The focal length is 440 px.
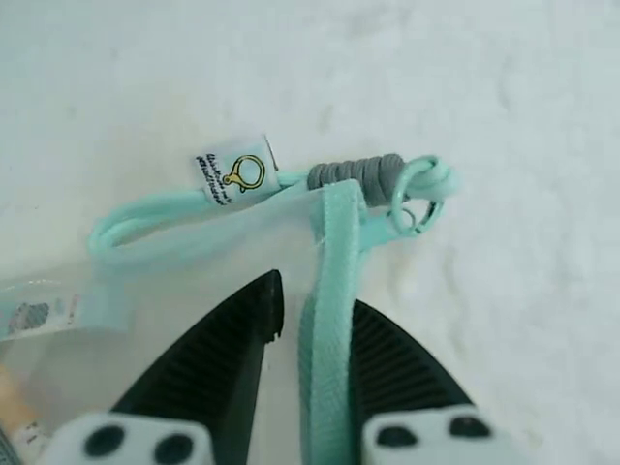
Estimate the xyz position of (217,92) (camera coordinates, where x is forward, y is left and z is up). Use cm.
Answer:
(19.4, 4.6, 6.2)

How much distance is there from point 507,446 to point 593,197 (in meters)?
0.125

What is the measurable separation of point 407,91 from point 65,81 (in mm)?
159

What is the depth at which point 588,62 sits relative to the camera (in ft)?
0.567

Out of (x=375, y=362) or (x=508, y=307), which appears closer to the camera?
(x=375, y=362)

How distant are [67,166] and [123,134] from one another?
1.17 inches

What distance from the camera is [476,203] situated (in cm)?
17.0

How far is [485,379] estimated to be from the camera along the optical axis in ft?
0.523

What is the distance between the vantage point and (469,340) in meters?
0.162

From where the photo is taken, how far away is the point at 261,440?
0.167 metres

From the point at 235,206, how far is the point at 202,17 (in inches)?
3.69

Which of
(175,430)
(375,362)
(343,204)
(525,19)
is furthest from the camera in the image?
(525,19)

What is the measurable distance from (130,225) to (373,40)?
127 millimetres

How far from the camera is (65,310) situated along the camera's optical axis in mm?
158

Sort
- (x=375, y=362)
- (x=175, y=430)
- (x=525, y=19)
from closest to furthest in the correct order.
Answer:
1. (x=175, y=430)
2. (x=375, y=362)
3. (x=525, y=19)

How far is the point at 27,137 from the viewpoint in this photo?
0.672 feet

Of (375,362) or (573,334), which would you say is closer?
(375,362)

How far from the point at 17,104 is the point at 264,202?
0.139 meters

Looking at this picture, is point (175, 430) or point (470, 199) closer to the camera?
point (175, 430)

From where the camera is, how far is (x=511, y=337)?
161 mm

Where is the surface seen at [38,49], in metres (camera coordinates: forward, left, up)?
(0.212, 0.137, 0.089)

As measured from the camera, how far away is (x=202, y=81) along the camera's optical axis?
0.196 m

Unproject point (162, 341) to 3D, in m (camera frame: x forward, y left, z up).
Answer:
(0.162, 0.058, -0.040)
